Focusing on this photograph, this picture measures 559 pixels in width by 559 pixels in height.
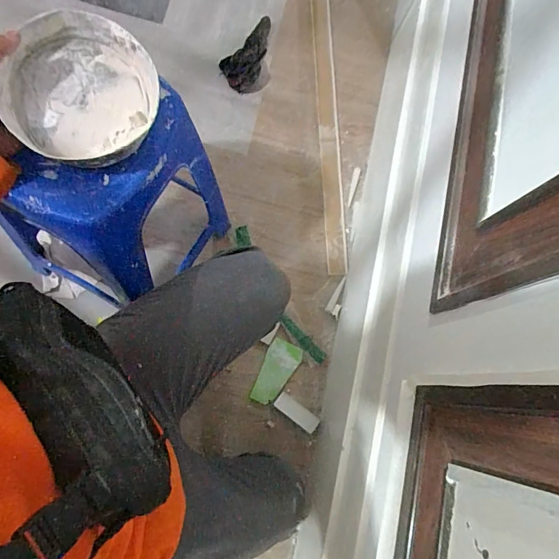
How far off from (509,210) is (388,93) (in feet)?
2.407

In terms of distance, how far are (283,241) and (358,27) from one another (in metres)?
0.723

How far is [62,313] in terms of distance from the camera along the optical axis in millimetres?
372

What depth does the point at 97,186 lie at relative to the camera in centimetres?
49.3

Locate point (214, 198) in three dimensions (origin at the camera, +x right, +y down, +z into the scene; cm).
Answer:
(-12.0, -14.4, 74.0)

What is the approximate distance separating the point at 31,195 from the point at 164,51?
2.504ft

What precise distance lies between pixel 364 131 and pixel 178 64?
1.676 feet

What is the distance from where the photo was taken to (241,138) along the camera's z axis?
107.1 centimetres

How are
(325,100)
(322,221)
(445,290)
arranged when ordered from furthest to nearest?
(325,100)
(322,221)
(445,290)

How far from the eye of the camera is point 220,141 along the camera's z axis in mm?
1064

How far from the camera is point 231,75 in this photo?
3.526ft

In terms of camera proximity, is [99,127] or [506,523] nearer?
[506,523]

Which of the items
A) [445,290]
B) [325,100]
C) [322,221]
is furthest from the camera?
[325,100]

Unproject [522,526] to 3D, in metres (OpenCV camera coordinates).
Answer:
(0.196, 0.202, 0.333)

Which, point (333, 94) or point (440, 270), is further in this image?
point (333, 94)

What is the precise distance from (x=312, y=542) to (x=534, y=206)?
0.753m

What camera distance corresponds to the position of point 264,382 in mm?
900

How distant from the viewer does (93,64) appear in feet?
1.647

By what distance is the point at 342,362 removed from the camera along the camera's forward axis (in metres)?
0.943

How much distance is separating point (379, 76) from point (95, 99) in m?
0.905

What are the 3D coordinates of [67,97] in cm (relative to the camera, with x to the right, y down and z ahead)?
(-26.1, -22.1, 49.3)

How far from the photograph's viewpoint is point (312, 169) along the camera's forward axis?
1082 millimetres

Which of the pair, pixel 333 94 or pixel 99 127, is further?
pixel 333 94
